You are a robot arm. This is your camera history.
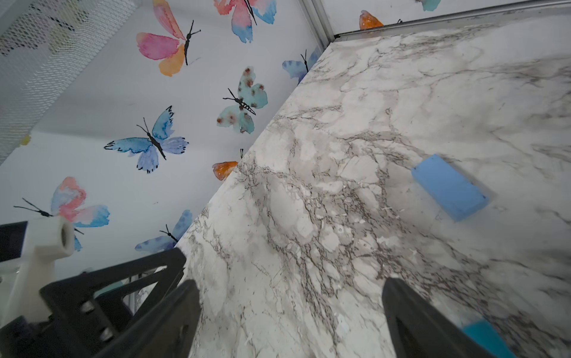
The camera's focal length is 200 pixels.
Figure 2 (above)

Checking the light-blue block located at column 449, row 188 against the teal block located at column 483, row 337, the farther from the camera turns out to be the light-blue block.
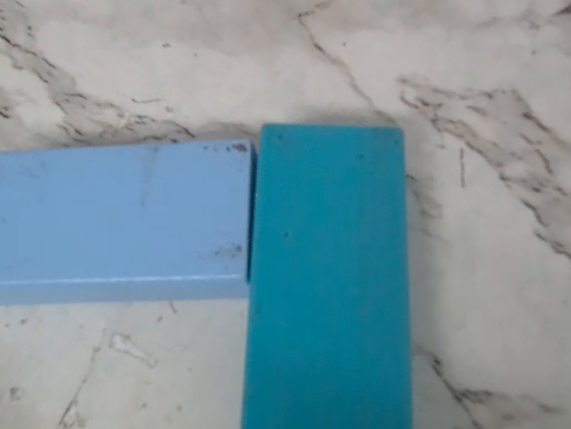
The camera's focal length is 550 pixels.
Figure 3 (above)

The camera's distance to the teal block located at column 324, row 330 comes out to 10 cm.
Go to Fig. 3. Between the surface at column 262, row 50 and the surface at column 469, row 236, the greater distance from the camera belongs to the surface at column 262, row 50.
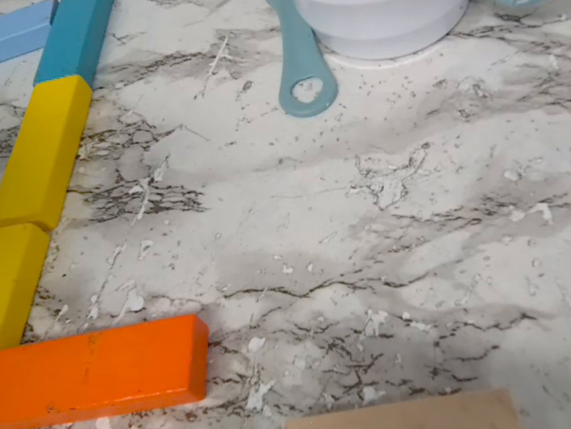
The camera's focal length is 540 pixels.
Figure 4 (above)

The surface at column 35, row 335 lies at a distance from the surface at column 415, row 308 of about 17 cm.
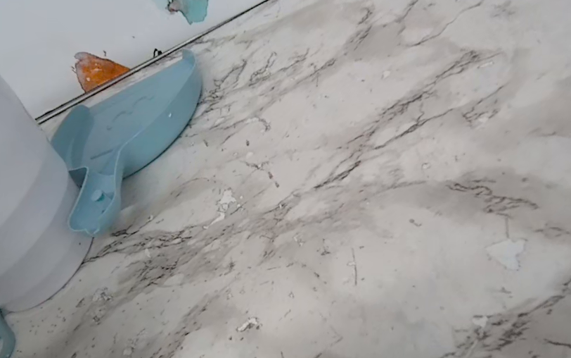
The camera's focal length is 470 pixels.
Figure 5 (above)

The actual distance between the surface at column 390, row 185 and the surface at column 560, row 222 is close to 8 cm.
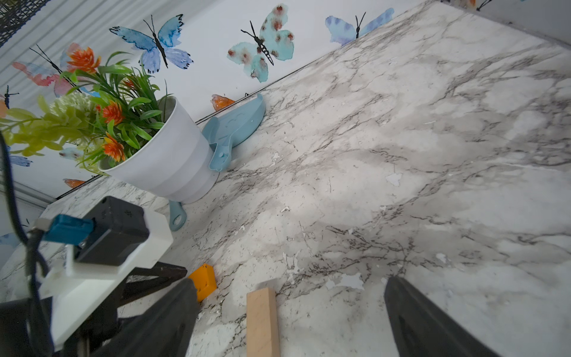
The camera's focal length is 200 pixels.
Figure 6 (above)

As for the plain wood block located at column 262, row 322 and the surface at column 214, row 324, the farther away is the surface at column 214, row 324.
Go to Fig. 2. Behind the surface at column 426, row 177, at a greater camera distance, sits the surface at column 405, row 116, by 6 cm.
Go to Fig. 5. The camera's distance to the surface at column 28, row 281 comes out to 28 cm.
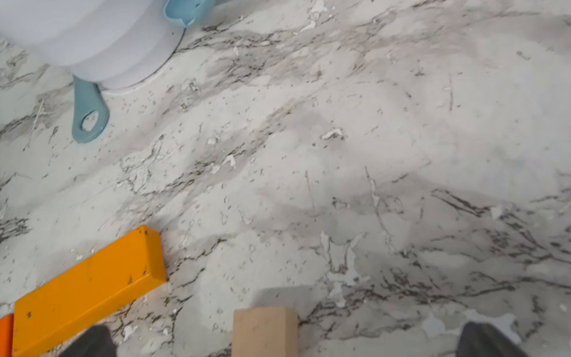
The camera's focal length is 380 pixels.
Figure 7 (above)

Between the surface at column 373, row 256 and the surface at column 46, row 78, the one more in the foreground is the surface at column 373, row 256.
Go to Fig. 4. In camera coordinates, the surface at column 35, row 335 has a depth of 25 cm.
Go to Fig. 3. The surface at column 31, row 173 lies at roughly 12 cm from the camera.
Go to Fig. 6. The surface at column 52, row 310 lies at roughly 13 cm from the camera.
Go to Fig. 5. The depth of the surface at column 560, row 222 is 22 cm.
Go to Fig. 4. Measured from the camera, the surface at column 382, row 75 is 27 cm away.
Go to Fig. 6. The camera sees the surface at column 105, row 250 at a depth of 12 cm.
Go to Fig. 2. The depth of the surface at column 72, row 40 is 30 cm.
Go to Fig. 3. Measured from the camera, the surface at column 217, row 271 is 11 cm away.
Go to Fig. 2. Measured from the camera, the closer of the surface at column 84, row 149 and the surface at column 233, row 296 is the surface at column 233, row 296.
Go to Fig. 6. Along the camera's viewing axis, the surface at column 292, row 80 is 41 cm out.
